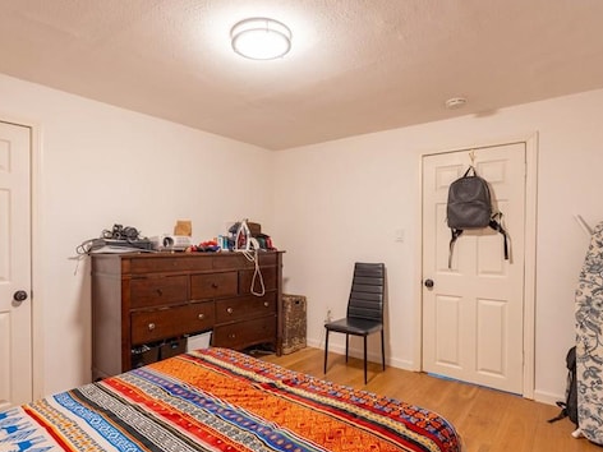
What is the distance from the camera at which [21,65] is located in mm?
2293

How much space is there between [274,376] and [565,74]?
103 inches

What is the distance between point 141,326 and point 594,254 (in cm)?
317

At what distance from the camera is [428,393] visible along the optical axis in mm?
3036

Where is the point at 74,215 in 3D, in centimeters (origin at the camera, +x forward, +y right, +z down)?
(277, -175, -8)

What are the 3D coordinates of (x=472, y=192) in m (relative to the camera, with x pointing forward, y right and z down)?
(3.15, 1.41, -0.27)

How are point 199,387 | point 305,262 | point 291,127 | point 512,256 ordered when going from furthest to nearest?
point 305,262, point 291,127, point 512,256, point 199,387

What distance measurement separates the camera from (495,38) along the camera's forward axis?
2062 mm

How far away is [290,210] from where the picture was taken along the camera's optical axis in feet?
14.7

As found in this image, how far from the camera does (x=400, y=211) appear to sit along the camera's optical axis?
3644 mm

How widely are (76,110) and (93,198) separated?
676 millimetres

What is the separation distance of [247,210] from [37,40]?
2542mm

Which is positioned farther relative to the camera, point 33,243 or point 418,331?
point 418,331

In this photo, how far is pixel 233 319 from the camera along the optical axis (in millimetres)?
3379

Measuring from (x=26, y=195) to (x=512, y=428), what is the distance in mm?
3716

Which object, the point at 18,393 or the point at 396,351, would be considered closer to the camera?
the point at 18,393

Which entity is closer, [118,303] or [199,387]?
[199,387]

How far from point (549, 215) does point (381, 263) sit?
1441mm

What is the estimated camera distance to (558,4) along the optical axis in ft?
5.82

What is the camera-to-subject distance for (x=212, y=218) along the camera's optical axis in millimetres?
3863

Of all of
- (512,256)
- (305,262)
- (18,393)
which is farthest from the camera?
(305,262)

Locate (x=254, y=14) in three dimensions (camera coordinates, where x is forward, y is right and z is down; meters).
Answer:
(1.80, -0.23, -1.01)

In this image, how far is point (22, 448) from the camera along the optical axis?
3.63 ft
